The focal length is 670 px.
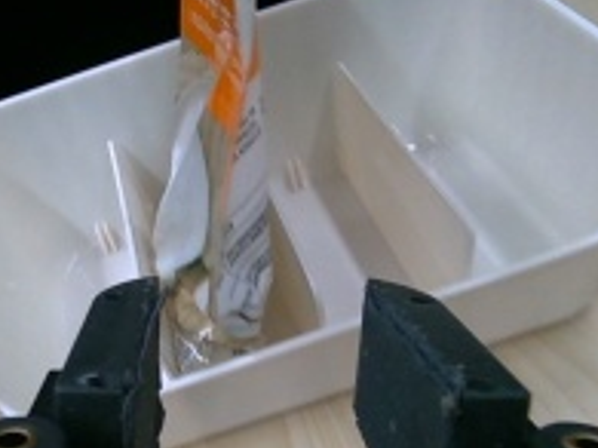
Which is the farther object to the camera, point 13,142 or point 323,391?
point 13,142

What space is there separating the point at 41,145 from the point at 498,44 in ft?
0.66

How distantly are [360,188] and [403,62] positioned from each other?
61mm

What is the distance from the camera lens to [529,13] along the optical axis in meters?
0.27

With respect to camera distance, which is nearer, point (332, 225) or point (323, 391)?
point (323, 391)

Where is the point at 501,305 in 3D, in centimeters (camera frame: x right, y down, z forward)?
(6.8, 2.8, 23.8)

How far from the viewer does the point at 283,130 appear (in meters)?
0.33

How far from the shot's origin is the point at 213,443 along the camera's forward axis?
247mm

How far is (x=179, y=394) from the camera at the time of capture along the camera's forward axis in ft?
0.69

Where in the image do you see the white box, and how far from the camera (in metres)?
[525,53], 0.279 metres

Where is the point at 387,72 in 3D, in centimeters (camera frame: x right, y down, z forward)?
(4.0, -7.0, 32.9)

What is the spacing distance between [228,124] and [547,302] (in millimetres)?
128

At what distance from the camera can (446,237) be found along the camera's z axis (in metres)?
0.25

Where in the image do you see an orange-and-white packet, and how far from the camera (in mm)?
(222,145), 219 mm

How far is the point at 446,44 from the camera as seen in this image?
0.32m

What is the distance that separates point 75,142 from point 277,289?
0.12 metres

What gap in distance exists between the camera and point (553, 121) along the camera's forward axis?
0.28 meters

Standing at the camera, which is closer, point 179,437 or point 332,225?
point 179,437

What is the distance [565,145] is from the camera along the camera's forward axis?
273mm
